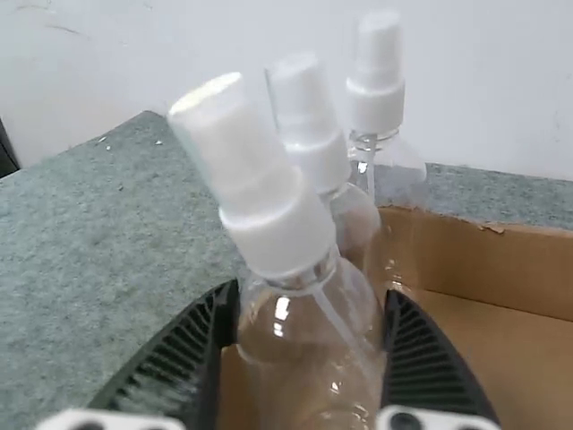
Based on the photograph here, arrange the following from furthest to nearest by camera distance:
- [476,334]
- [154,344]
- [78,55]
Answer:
[78,55], [476,334], [154,344]

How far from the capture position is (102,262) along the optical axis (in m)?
0.305

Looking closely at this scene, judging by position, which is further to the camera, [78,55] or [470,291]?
[78,55]

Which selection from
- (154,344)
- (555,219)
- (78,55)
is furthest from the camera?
(78,55)

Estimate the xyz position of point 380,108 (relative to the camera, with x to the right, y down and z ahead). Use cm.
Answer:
(3.2, -4.0, 15.3)

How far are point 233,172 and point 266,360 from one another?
58mm

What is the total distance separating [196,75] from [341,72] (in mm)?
203

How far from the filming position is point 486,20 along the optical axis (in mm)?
286

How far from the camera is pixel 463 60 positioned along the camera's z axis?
1.012 ft

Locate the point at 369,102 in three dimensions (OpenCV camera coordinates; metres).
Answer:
(0.028, -0.043, 0.152)

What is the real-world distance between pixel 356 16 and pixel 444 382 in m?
0.325

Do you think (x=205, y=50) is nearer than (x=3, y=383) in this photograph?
No

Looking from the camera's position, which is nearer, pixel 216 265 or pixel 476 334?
pixel 476 334

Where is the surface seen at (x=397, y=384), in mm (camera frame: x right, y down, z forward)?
(22, 36, 87)

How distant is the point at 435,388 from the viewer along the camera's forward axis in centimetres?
8.5

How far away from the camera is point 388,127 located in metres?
0.160

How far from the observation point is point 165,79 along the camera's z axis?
528 millimetres

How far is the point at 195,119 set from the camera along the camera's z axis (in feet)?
0.260

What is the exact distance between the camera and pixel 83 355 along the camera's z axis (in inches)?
9.12

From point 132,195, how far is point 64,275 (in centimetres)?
11.2

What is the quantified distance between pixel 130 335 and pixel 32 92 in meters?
0.758

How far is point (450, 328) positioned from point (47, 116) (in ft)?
2.849

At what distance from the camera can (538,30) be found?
0.271 metres
